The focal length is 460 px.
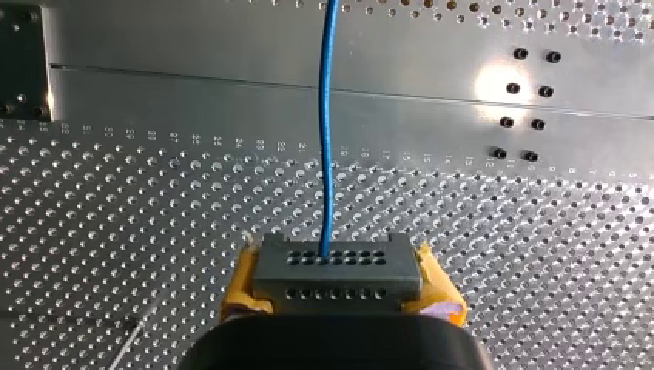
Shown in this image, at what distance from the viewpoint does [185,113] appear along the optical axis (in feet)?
1.403

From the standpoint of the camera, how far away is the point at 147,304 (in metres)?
0.488

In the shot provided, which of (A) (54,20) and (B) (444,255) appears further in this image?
(B) (444,255)

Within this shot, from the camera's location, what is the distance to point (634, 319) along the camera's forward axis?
502 mm

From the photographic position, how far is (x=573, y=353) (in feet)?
1.684

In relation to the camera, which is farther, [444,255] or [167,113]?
[444,255]

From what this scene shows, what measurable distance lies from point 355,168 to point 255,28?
6.10 inches

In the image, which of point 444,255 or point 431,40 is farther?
point 444,255

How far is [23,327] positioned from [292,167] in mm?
338

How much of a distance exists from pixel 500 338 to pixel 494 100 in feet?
0.841

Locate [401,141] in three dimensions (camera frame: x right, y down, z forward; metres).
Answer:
(0.069, -0.054, 0.438)

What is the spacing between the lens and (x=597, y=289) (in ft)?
1.606

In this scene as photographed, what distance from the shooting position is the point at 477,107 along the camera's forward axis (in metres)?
0.428

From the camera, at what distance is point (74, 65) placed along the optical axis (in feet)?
1.360

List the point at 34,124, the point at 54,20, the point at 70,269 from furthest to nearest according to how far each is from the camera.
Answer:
the point at 70,269 → the point at 34,124 → the point at 54,20

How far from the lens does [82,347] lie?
0.503 metres

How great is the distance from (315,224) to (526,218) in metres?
0.210

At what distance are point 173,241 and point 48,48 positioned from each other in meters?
0.205

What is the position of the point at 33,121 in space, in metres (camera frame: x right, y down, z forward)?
(-0.271, -0.071, 0.428)

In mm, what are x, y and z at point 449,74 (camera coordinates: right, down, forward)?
(109, -111, 419)

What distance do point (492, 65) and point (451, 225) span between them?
15.6cm

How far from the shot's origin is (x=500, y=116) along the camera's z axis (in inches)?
16.99

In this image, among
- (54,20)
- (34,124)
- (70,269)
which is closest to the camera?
(54,20)
